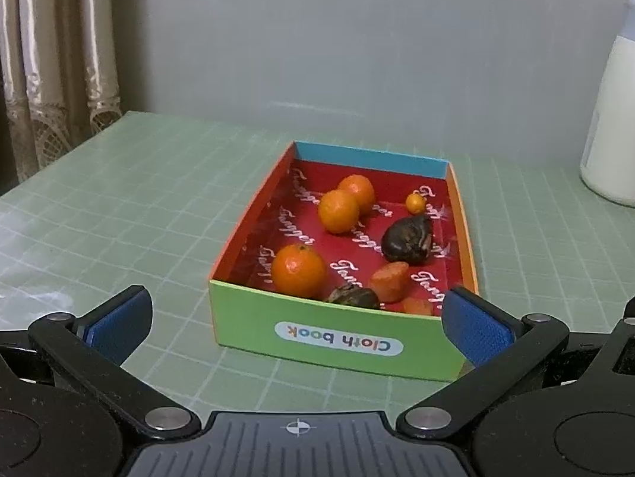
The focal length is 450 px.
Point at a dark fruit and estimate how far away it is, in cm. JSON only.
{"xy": [407, 239], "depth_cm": 36.3}
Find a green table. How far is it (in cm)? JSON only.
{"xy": [91, 213], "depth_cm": 41.8}
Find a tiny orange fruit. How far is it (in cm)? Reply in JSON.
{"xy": [415, 201], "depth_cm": 43.8}
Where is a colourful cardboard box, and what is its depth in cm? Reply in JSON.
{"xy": [341, 344], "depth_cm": 25.4}
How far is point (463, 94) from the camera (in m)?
0.598
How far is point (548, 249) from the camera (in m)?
0.390
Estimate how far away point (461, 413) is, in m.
0.061
